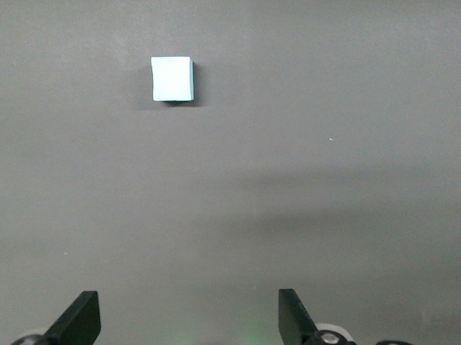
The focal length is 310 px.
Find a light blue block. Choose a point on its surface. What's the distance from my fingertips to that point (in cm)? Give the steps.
Where the fingertips would meet: pixel (190, 309), depth ≈ 16.4 cm
Light blue block: pixel (172, 71), depth ≈ 45.8 cm
Forward = object depth - fingertip depth = 45.8 - 16.4 = 29.4 cm
Right of the fingertips ≈ -4.5 cm
Down from the fingertips ≈ -24.5 cm
Total distance = √(forward² + right² + down²) = √(29.4² + (-4.5)² + (-24.5)²) = 38.5 cm
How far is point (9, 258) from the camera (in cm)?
61.7
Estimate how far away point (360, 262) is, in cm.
60.5
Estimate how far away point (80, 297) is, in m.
0.14
